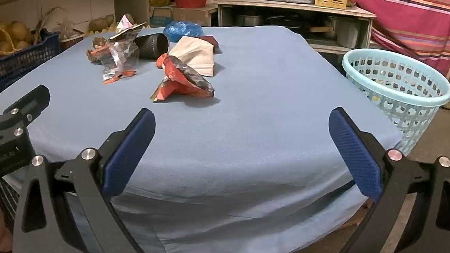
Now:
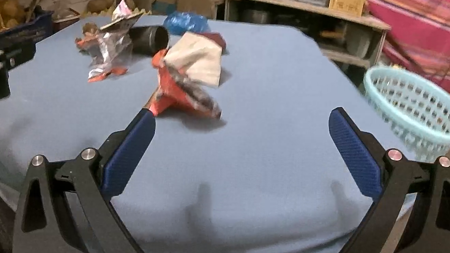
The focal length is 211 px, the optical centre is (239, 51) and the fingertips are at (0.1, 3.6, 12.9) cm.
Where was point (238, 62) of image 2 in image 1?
[231, 58]
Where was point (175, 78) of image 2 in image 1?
[176, 66]
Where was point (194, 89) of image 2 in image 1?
[193, 75]
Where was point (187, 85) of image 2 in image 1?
[187, 71]
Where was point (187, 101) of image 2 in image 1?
[187, 83]
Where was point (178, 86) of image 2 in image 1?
[180, 71]
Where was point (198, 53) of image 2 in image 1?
[194, 51]
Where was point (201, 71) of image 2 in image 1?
[197, 66]
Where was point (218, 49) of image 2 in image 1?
[210, 46]
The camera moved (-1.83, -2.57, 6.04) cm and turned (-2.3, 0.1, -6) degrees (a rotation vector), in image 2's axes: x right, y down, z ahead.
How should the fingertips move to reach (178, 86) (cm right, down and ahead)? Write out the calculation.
Match in image 1: (180, 71)
Lens distortion: small
Without the rotation = (180, 71) rotated by (2.3, -0.1, 6) degrees = (178, 56)
Shift in y = 56 - 86 = -30 px
Pixels from centre = 56 - 51 = 5 px
Depth = (focal length × move down - pixels from centre × move ahead) / shift = (211 × (-2.57) - 5 × 6.04) / (-30) = (-542.27 - 30.2) / (-30) = -572.47 / (-30) = 19.1 cm
Right of the camera ≈ -5.8 cm
Down from the camera ≈ 3.2 cm
Offset = (right, down, depth) - fingertips = (-5.8, 3.2, 19.1) - (0.1, 3.6, 12.9) = (-5.9, -0.4, 6.2) cm
Between the fingers? no
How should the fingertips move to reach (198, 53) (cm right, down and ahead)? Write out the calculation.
Match in image 1: (194, 51)
Lens distortion: small
Without the rotation = (194, 51) rotated by (2.3, -0.1, 6) degrees = (194, 38)
Shift in y = 38 - 53 = -15 px
Pixels from centre = 38 - 51 = -13 px
Depth = (focal length × move down - pixels from centre × move ahead) / shift = (211 × (-2.57) - (-13) × 6.04) / (-15) = (-542.27 - (-78.52)) / (-15) = -463.75 / (-15) = 30.9 cm
Right of the camera = (x - centre x) × depth / focal length = (198 - 239) × 30.9 / 211 = -6.0 cm
Down from the camera = (y - centre y) × depth / focal length = (53 - 51) × 30.9 / 211 = 0.3 cm
Offset = (right, down, depth) - fingertips = (-6.0, 0.3, 30.9) - (0.1, 3.6, 12.9) = (-6.1, -3.3, 18.0) cm
Between the fingers? no
